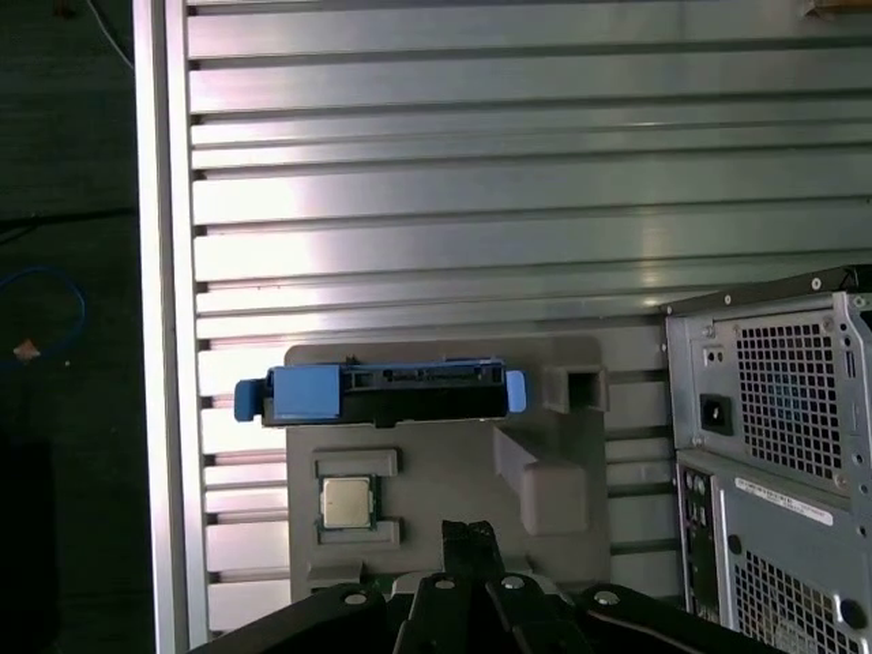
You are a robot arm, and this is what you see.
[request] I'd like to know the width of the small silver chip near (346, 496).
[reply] 3.2 centimetres.
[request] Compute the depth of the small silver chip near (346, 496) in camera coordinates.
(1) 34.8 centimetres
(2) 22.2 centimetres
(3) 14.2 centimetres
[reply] 1
